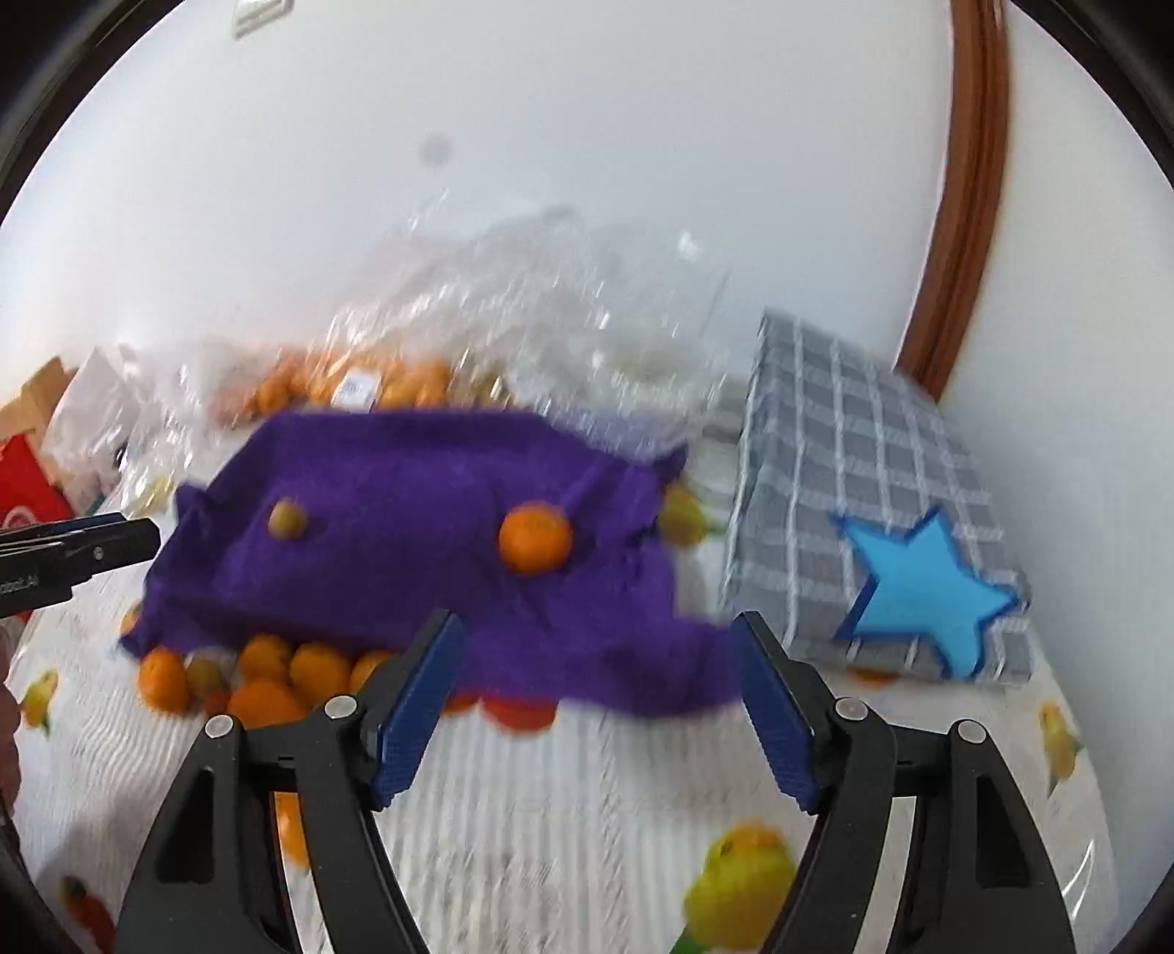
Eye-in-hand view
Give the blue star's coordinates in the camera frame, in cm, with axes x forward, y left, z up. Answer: (23.4, -20.9, -6.0)
